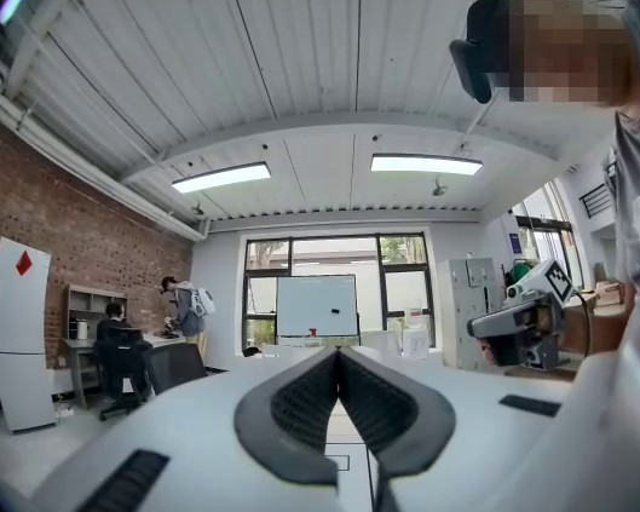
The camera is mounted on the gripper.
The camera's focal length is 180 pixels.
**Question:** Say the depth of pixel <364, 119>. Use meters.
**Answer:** 1.32

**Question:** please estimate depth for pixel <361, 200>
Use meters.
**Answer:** 2.84

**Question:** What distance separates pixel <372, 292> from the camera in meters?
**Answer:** 3.07

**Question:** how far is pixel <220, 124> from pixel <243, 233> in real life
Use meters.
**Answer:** 2.21

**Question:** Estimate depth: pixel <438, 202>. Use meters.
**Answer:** 2.76

